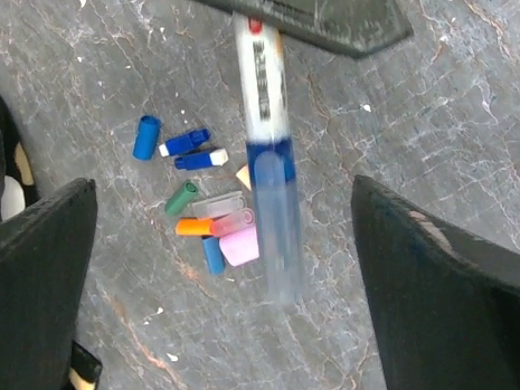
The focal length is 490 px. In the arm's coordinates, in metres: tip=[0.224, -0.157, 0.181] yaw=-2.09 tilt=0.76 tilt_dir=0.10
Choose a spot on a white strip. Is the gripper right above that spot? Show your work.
White strip: at (258, 47)
Going straight down, the gripper lands at: (360, 87)
Gap right in the picture ≈ 0.019 m (as if seen from straight overhead; perspective puts the point's pixel left of the landing spot)
Gap up in the picture ≈ 0.045 m
Picture right, in the arm's axes = (cos(yaw), sin(yaw)) = (cos(-2.09), sin(-2.09)) = (-0.496, -0.868)
Picture up, in the arm's axes = (-sin(yaw), cos(yaw)) = (0.868, -0.496)
Move = gap right × picture right + gap up × picture up = 0.019 × (-0.496, -0.868) + 0.045 × (0.868, -0.496) = (0.030, -0.039) m
New position = tip + move = (0.224, -0.157) + (0.030, -0.039) = (0.254, -0.196) m
Distance to move = √(0.030² + (-0.039)²) = 0.049 m
Lined up (within 0.02 m)? 0.049 ≥ 0.02, so no
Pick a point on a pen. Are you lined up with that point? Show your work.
Pen: at (272, 170)
Going straight down, the gripper lands at: (360, 87)
Gap right in the picture ≈ 0.024 m (as if seen from straight overhead; perspective puts the point's pixel left of the landing spot)
Gap up in the picture ≈ 0.016 m (as if seen from straight overhead; perspective puts the point's pixel below the landing spot)
Picture right, in the arm's axes = (cos(yaw), sin(yaw)) = (cos(-2.09), sin(-2.09)) = (-0.496, -0.868)
Picture up, in the arm's axes = (-sin(yaw), cos(yaw)) = (0.868, -0.496)
Move = gap right × picture right + gap up × picture up = 0.024 × (-0.496, -0.868) + 0.016 × (0.868, -0.496) = (0.002, -0.029) m
New position = tip + move = (0.224, -0.157) + (0.002, -0.029) = (0.226, -0.186) m
Distance to move = √(0.002² + (-0.029)²) = 0.029 m
Lined up (within 0.02 m)? 0.029 ≥ 0.02, so no
